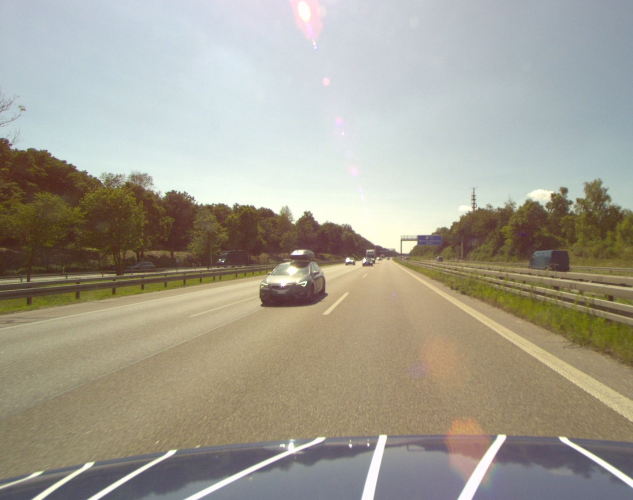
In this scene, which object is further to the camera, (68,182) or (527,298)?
(68,182)

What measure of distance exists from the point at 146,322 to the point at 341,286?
10.6 meters

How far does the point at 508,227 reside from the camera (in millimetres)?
68009

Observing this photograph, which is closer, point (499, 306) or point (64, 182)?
point (499, 306)

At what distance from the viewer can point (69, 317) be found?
41.5 feet

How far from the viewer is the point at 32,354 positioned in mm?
7683

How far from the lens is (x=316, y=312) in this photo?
10792 millimetres

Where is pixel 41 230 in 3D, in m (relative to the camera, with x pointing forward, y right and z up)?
(26.01, -16.72, 1.14)

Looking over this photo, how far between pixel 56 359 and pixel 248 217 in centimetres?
5385

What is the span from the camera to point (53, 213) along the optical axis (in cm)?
2518

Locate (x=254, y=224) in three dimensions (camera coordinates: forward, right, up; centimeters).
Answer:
(6164, -945, 414)

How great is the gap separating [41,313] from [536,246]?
227 ft

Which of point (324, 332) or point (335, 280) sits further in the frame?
point (335, 280)

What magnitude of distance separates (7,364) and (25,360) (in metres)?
0.25

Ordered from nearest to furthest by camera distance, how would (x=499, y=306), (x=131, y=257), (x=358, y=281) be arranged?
(x=499, y=306), (x=358, y=281), (x=131, y=257)

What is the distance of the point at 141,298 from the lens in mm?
18224

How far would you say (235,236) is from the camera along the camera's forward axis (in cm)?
5900

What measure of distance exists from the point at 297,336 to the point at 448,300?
637 centimetres

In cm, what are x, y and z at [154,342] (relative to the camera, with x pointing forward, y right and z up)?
(797, -319, -192)

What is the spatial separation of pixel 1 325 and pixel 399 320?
437 inches

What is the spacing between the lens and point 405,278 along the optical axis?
76.7 ft

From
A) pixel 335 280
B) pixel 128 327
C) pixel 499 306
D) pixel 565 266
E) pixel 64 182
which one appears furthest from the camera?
pixel 64 182

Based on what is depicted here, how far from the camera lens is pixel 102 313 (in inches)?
523
